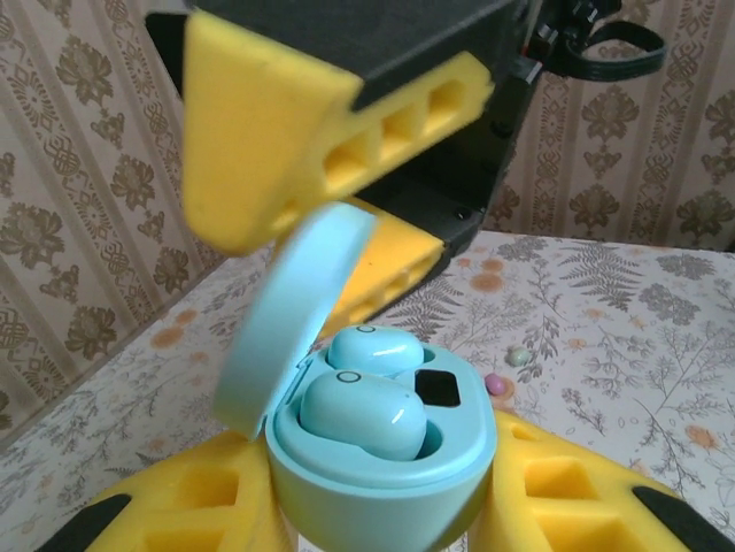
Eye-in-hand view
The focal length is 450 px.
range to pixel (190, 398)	46.8 centimeters
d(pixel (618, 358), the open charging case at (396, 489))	45.9 centimeters
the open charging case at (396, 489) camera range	6.0 centimeters
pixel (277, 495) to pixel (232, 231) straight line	4.4 centimeters
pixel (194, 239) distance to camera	69.0 centimeters
